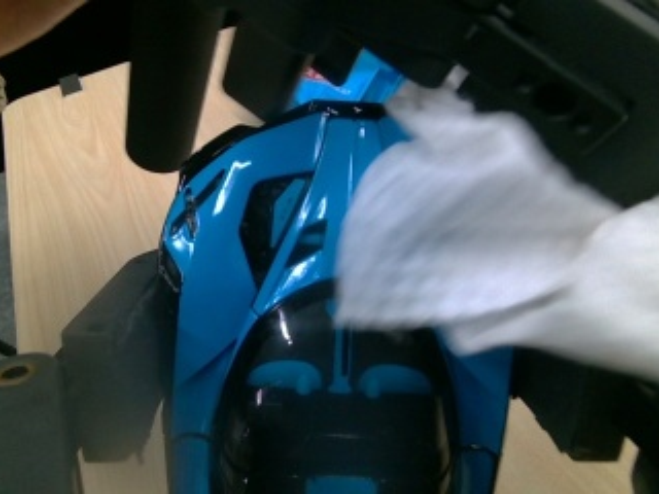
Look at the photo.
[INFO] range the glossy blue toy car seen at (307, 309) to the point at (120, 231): 25.2cm.
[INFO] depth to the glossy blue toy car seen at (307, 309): 7.2cm.
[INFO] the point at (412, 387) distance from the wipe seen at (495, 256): 2.5cm.
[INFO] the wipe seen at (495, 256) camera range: 7.4cm.
